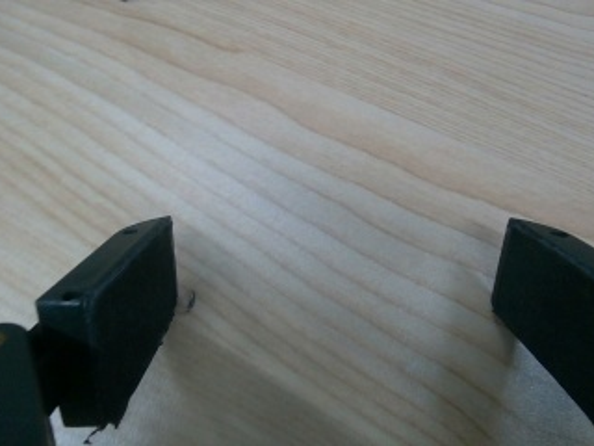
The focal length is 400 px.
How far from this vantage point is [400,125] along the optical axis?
12.8cm

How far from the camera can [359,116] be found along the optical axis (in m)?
0.130

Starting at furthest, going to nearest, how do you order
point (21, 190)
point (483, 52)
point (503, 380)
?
1. point (483, 52)
2. point (21, 190)
3. point (503, 380)

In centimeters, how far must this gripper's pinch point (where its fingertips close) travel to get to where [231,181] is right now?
3.4

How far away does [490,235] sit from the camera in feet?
0.365

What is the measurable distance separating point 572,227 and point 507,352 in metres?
0.043

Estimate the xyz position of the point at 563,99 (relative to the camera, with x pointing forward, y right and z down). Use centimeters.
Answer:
(13.4, 8.8, -4.1)

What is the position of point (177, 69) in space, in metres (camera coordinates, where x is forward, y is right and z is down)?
(0.140, -0.042, -0.053)

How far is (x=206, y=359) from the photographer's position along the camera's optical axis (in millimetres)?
96

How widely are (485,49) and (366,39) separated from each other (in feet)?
0.140

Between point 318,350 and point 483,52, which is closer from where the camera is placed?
point 318,350

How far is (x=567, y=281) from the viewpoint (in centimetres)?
7.0

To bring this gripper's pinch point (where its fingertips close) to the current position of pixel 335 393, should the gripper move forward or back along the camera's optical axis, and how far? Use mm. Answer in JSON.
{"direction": "back", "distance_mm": 20}

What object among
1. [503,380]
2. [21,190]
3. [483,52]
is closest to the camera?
[503,380]

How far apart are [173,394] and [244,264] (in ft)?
0.115

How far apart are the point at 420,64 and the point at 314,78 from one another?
0.124 ft

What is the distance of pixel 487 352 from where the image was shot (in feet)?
0.318

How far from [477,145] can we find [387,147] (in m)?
0.028

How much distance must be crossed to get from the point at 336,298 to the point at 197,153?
2.39 inches

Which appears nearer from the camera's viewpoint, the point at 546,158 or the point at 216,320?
the point at 216,320

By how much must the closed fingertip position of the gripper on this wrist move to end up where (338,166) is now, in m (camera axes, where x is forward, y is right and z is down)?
(0.009, 0.004, -0.023)

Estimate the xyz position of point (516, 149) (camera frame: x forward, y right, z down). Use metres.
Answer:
(0.124, 0.068, -0.023)

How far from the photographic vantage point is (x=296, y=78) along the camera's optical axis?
0.452 feet

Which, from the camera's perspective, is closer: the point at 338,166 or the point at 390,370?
the point at 390,370

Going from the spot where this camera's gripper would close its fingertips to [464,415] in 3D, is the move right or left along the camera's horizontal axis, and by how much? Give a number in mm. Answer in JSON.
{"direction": "right", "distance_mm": 30}

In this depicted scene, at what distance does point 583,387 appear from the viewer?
0.067 m

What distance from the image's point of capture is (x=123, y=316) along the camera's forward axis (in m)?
0.069
